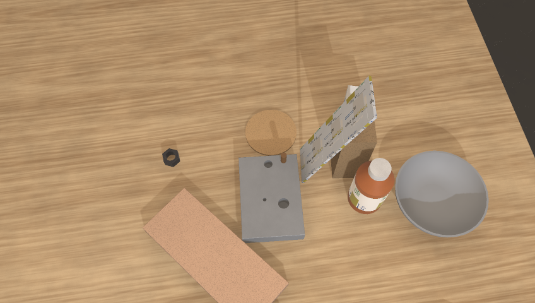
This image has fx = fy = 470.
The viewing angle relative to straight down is 26 deg.
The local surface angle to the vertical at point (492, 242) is 90 deg.
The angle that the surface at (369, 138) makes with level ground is 0 deg.
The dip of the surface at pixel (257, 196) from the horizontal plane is 0 deg.
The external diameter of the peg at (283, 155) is 1 centimeter.
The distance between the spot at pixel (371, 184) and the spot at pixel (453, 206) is 18 centimeters.
